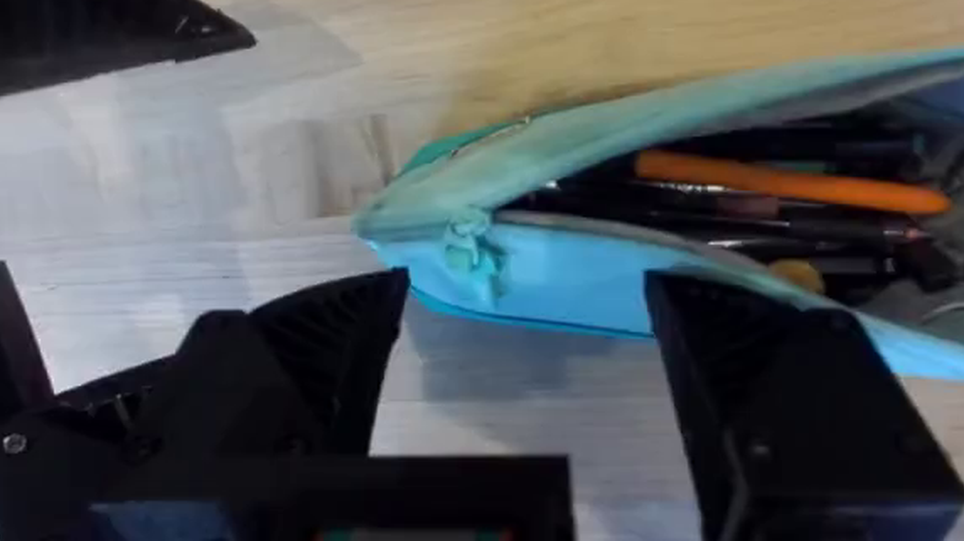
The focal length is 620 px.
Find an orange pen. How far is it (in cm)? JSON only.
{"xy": [791, 181], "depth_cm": 22.0}
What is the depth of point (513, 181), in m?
0.203
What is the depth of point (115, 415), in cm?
17.9
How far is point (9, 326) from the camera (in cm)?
19.3
